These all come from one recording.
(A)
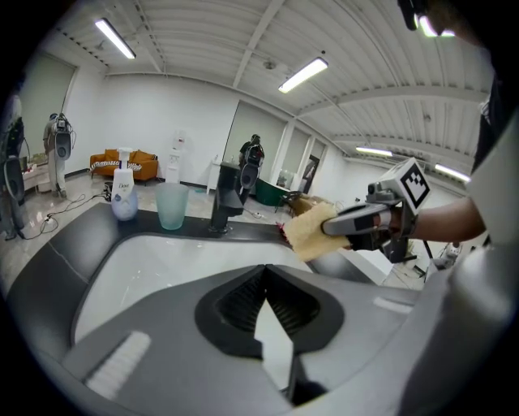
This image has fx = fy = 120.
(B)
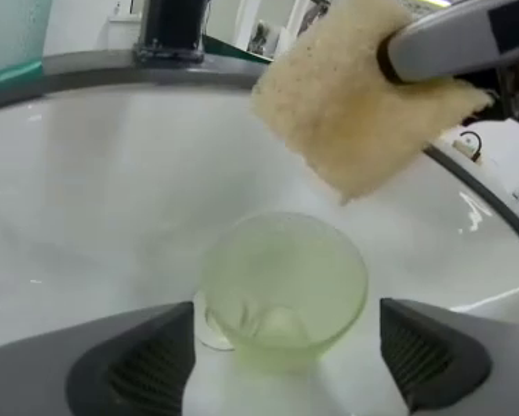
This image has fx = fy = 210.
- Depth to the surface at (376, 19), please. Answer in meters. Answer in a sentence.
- The depth of the surface at (376, 19) is 0.06 m.
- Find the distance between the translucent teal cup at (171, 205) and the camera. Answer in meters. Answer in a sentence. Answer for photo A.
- The z-distance from the camera to the translucent teal cup at (171, 205) is 0.24 m.
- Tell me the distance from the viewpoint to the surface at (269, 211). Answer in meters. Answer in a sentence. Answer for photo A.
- The camera's distance to the surface at (269, 211) comes out to 2.93 m.
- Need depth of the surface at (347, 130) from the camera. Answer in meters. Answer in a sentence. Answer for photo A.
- The camera depth at the surface at (347, 130) is 2.94 m.
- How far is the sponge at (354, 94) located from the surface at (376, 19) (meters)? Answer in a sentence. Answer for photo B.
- The 3D distance between the sponge at (354, 94) and the surface at (376, 19) comes to 0.03 m.
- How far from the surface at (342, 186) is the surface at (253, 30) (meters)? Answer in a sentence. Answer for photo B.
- The distance from the surface at (253, 30) to the surface at (342, 186) is 4.10 m.
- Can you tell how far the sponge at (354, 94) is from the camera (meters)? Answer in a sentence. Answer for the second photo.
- The distance between the lens and the sponge at (354, 94) is 0.07 m.
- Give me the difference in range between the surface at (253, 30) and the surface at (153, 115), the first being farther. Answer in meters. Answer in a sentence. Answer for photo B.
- How much farther the surface at (253, 30) is than the surface at (153, 115) from the camera: 2.76 m.
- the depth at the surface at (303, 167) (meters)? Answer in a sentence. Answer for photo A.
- Measured from the camera, the surface at (303, 167) is 4.14 m away.
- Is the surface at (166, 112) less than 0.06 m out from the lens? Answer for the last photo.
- Nope.
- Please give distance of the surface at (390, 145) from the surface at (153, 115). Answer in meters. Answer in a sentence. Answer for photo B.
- In the real scene, the surface at (390, 145) and the surface at (153, 115) are separated by 0.14 m, point to point.
